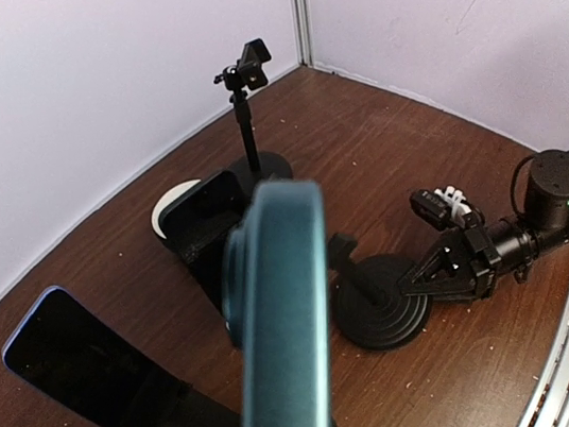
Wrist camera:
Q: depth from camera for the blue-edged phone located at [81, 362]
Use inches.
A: 8.3
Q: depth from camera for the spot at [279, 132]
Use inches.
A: 26.0
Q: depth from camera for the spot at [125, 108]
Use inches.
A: 23.1
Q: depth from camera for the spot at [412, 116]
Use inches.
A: 25.7
